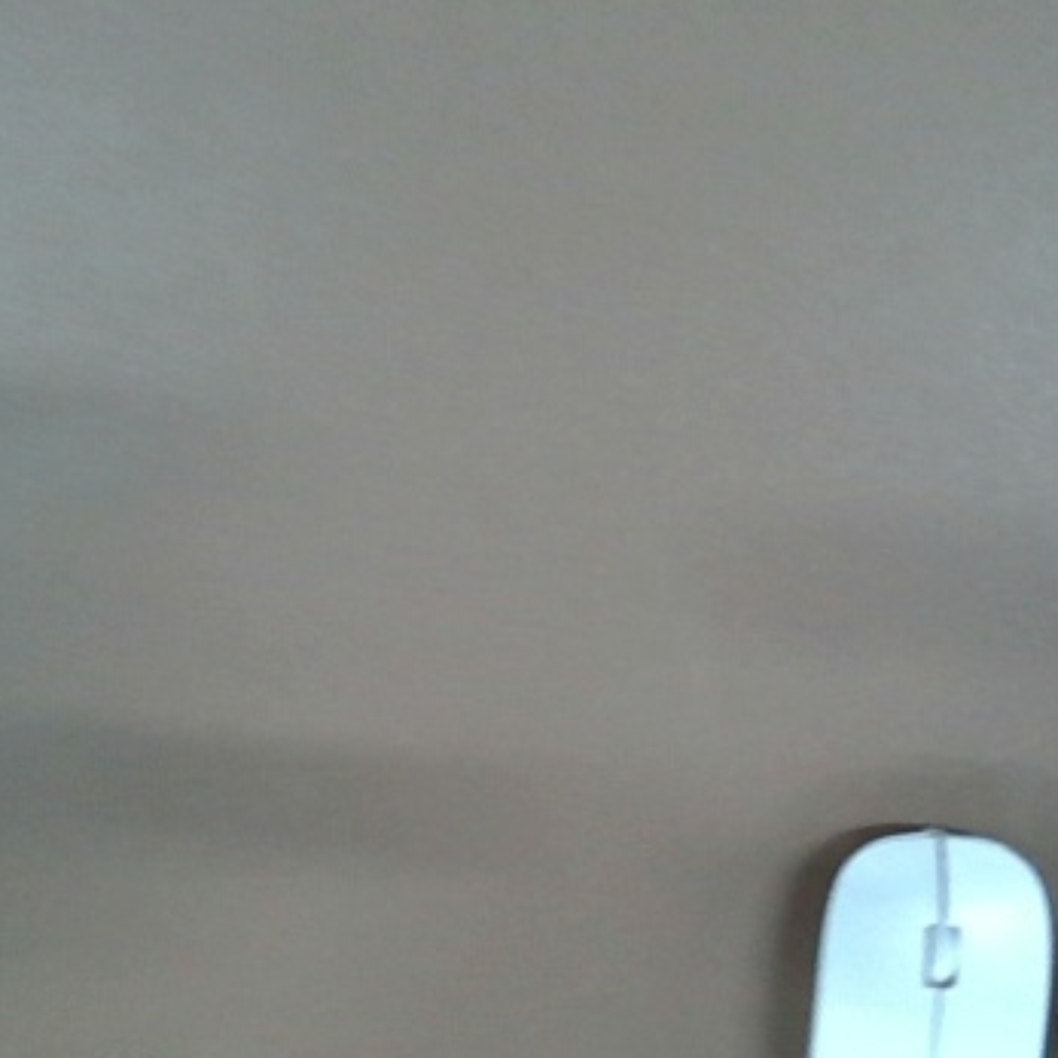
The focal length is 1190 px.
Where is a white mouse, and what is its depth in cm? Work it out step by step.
Position in the image: (937, 916)
Edge pixels: (812, 1017), (1045, 1043)
Apparent size = √((1045 - 812)² + (1043 - 1017)²) = 234 px
True size ≈ 5.8 cm
Depth = focal length × true size / apparent size = 1190 × 5.8 / 234 = 29.5 cm
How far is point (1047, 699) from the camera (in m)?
0.293
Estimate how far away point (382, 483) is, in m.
0.278
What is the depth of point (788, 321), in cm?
27.1
